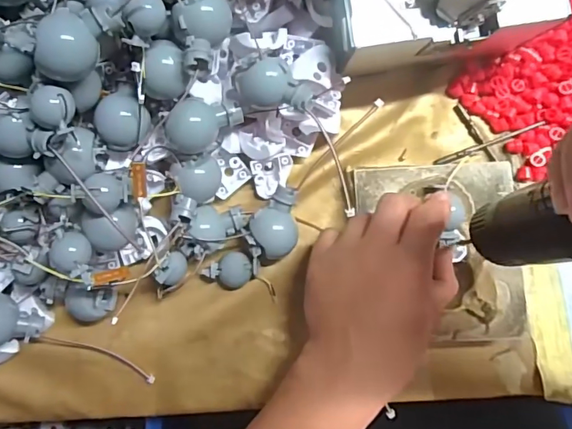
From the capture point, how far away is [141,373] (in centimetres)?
35.7

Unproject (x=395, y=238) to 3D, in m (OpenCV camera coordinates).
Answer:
(0.059, 0.011, 0.282)

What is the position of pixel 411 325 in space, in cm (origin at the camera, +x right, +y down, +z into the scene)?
(6.5, 5.7, 27.9)

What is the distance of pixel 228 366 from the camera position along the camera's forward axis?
1.195 ft

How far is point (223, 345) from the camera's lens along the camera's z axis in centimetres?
36.0

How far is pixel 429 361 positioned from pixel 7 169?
0.319 m

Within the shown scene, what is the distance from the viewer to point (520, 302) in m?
0.344

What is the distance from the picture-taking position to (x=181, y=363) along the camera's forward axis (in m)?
0.360

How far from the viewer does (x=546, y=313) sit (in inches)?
14.61

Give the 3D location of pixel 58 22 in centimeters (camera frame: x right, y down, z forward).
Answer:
(-12.1, -10.2, 22.5)

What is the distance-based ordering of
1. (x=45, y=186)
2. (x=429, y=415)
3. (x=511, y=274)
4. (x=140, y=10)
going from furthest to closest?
(x=429, y=415) > (x=511, y=274) > (x=45, y=186) > (x=140, y=10)

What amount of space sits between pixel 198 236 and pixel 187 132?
75 mm

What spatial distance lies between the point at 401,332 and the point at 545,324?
14.9 centimetres

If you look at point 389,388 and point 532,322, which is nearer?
point 389,388

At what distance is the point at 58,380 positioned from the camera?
0.362 meters

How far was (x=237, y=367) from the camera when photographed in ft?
1.195

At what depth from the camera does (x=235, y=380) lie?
36.7 cm

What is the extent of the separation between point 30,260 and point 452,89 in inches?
12.63

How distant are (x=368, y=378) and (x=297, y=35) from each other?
21.9cm

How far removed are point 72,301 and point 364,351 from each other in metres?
0.197

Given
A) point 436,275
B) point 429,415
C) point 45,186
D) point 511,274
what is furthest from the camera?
point 429,415

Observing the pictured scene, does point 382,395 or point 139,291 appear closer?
point 382,395

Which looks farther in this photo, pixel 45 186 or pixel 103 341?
pixel 103 341
